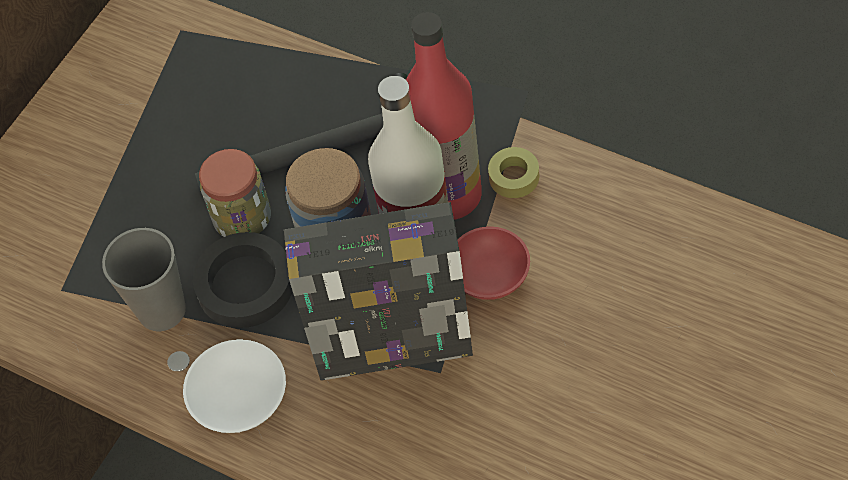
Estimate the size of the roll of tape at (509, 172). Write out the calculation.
Actual span ~ 5.6 cm
Edge pixels: (489, 172), (538, 172)
Apparent span = 538 - 489 = 49 px
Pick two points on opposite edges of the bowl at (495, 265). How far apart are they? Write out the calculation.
Actual span ~ 8.3 cm
Edge pixels: (490, 226), (500, 297)
Apparent span = sqrt((500 - 490)**2 + (297 - 226)**2) = 72 px
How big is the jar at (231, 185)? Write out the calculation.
Actual span ~ 9.5 cm
Edge pixels: (221, 151), (245, 231)
Apparent span = sqrt((245 - 221)**2 + (231 - 151)**2) = 84 px
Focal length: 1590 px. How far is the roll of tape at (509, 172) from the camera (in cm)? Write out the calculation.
Distance = focal length * actual span / apparent span = 1590 * 5.6 / 49 = 181.7 cm
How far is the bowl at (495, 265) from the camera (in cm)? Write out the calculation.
Distance = focal length * actual span / apparent span = 1590 * 8.3 / 72 = 183.3 cm
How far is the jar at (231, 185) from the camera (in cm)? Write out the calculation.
Distance = focal length * actual span / apparent span = 1590 * 9.5 / 84 = 179.8 cm
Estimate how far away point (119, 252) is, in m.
1.716
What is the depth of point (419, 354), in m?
1.697
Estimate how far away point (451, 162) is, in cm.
171.7
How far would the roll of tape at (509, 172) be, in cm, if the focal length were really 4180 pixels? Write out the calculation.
Distance = focal length * actual span / apparent span = 4180 * 5.6 / 49 = 477.7 cm
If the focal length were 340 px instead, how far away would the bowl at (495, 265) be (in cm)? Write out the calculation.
Distance = focal length * actual span / apparent span = 340 * 8.3 / 72 = 39.2 cm
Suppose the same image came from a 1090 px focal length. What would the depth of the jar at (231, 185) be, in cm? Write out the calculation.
Distance = focal length * actual span / apparent span = 1090 * 9.5 / 84 = 123.3 cm
